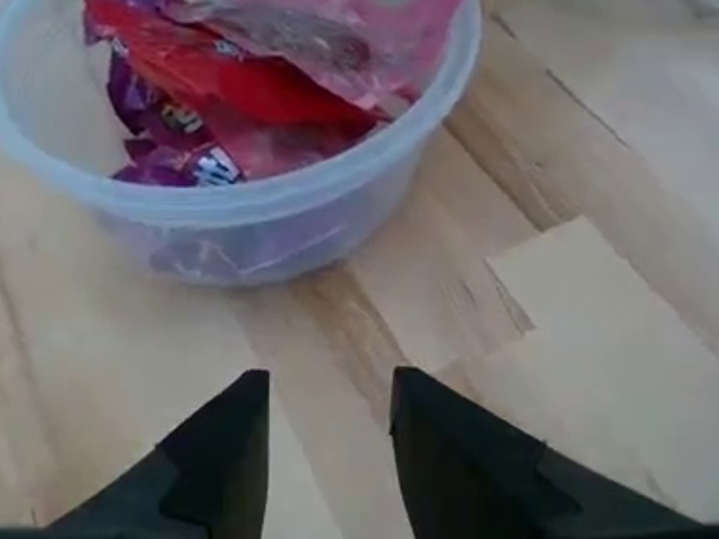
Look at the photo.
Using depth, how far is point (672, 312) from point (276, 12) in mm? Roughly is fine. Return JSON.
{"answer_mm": 168}
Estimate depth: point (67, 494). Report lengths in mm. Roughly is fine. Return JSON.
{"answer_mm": 176}
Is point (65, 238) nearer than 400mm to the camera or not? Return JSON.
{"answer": true}
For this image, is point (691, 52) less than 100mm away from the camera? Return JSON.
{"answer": false}
